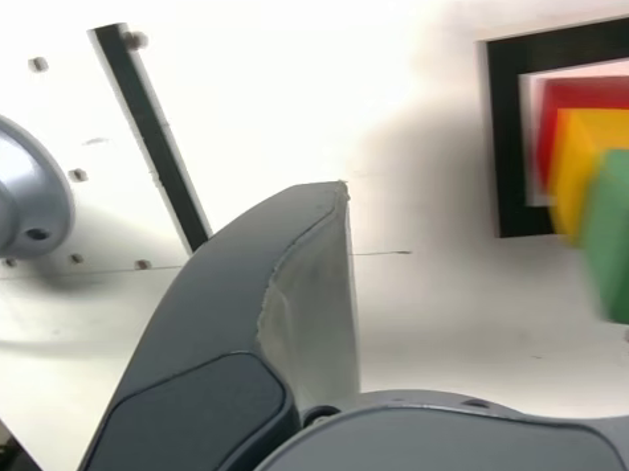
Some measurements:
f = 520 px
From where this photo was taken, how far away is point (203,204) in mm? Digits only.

315

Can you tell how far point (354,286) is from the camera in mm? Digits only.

323

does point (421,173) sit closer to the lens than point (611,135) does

No.

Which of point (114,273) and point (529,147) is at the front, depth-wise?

point (529,147)

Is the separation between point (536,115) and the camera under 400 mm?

Yes.

